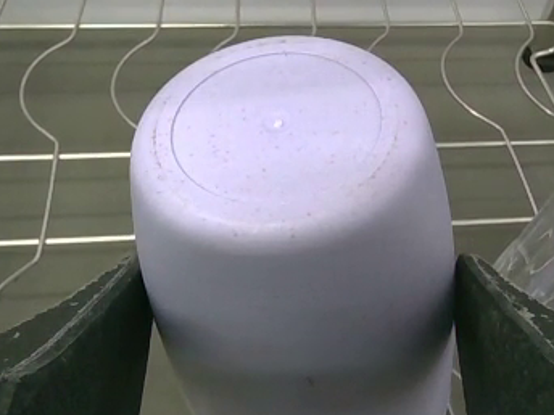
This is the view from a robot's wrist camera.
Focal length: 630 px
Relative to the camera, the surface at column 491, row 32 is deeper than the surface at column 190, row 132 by 277mm.
